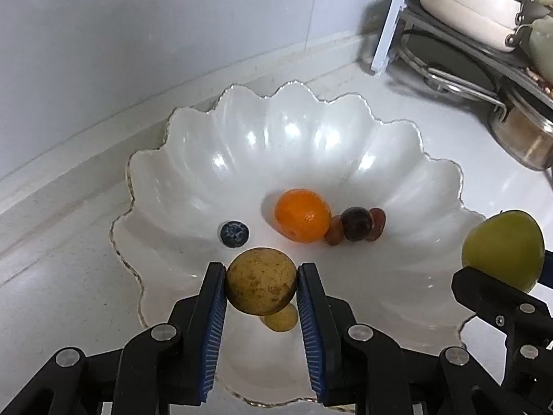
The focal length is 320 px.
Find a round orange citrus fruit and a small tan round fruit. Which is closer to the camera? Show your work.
Round orange citrus fruit: at (301, 213), depth ≈ 24.2 cm
Small tan round fruit: at (263, 275), depth ≈ 10.7 cm
Compare the depths: 10.7 < 24.2
Closer: small tan round fruit
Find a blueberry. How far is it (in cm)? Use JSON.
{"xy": [234, 235], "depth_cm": 25.0}
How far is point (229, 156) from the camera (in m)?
0.292
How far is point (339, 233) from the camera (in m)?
0.260
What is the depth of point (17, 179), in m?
0.220
